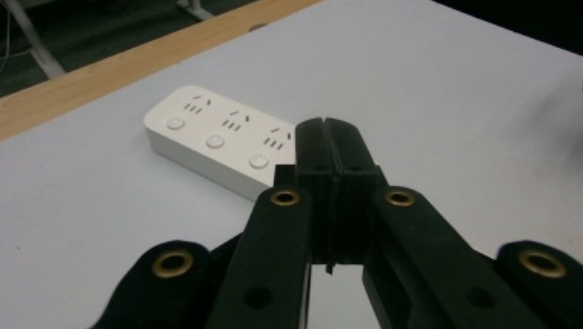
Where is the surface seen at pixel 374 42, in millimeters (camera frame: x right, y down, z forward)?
(113, -167, 450)

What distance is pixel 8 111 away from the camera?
0.366 metres

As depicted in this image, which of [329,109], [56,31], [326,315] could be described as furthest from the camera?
[56,31]

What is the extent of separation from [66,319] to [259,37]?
366 mm

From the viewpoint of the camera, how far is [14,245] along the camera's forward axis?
25.3 cm

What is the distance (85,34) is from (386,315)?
197.0 centimetres

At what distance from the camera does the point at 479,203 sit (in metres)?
0.282

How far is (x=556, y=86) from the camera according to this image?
392 millimetres

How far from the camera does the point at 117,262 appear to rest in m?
0.245

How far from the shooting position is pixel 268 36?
1.473 ft

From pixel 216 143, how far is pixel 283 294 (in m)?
0.233

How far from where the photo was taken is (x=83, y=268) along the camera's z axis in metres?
0.242

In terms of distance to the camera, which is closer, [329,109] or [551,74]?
[329,109]

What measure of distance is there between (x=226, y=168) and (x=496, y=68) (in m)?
0.368

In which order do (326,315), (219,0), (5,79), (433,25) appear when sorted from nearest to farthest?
1. (326,315)
2. (433,25)
3. (5,79)
4. (219,0)

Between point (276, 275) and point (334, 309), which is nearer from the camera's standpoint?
point (276, 275)

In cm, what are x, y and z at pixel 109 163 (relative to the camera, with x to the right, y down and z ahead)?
(-16.3, -0.1, 30.3)

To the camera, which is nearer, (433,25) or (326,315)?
(326,315)

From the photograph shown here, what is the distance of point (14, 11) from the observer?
1.357 m

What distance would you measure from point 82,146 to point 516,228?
0.387 meters

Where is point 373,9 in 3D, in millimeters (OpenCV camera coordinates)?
(127, -240, 511)

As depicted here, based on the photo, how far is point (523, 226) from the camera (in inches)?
10.55

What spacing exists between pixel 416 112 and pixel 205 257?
1.114ft
